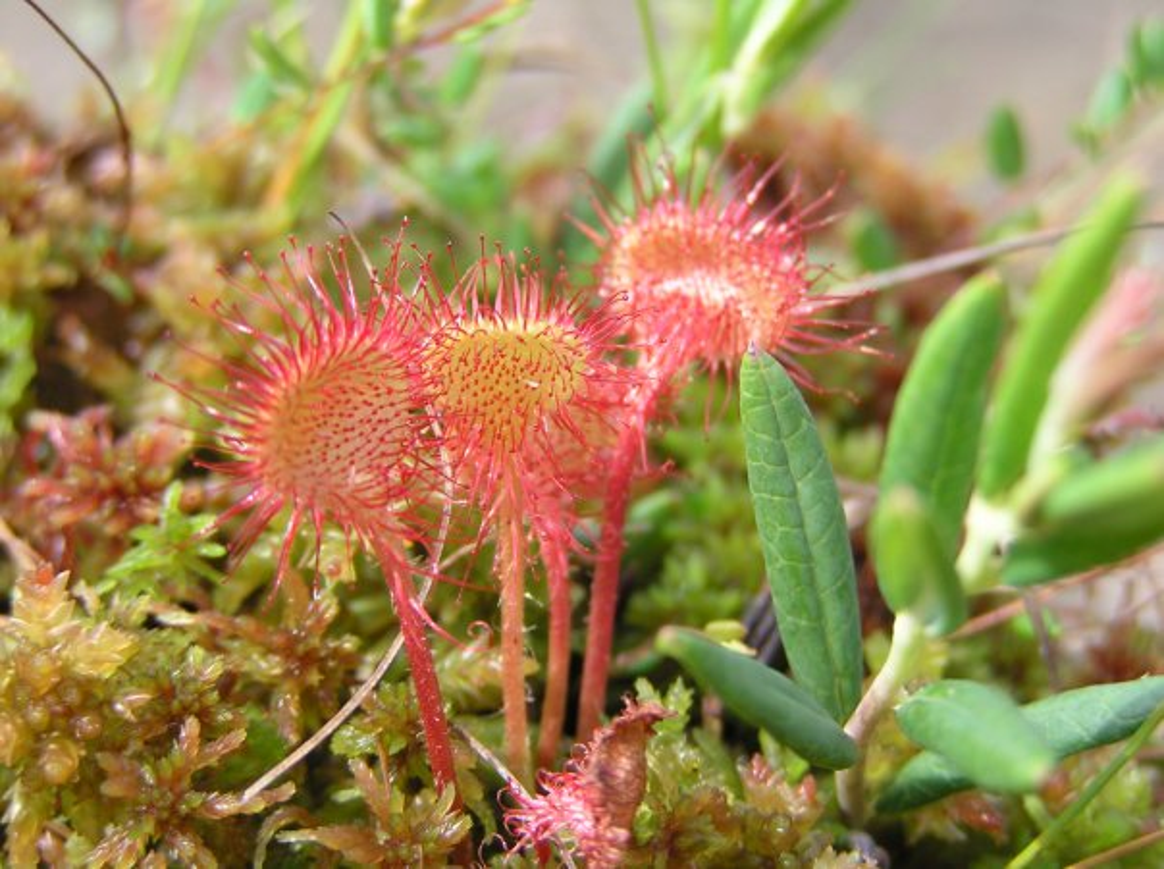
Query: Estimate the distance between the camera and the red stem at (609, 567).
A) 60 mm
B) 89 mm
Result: B) 89 mm
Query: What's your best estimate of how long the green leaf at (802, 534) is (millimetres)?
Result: 18 mm
